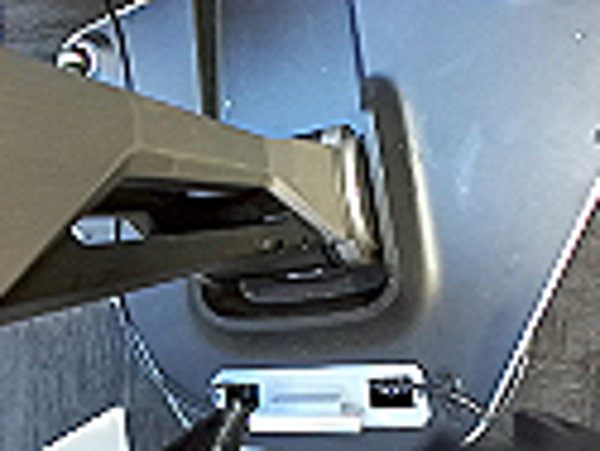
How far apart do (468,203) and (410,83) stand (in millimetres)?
129

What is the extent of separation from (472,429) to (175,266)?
1.043 ft

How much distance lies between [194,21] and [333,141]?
0.28 metres

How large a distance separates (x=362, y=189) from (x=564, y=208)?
0.17 metres

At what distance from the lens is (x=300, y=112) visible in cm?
47.8

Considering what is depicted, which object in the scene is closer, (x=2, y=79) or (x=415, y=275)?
(x=2, y=79)

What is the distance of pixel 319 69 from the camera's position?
1.542 ft

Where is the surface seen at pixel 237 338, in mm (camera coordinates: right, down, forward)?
(-68, 123, 457)

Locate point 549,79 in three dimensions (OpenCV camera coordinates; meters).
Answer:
(0.220, -0.129, 0.362)

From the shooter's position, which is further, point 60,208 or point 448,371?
point 448,371

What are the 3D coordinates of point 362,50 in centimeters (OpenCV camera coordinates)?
(6.3, -17.7, 42.3)

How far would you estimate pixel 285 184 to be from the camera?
0.28 m

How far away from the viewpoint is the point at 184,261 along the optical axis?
0.21m

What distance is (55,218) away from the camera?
138mm

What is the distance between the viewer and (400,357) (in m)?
0.40

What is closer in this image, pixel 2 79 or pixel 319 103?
pixel 2 79

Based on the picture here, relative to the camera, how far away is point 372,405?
39.7cm

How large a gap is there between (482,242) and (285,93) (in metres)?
0.27

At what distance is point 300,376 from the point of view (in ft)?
1.40

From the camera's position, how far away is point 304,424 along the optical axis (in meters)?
0.39

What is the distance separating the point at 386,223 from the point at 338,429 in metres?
0.20
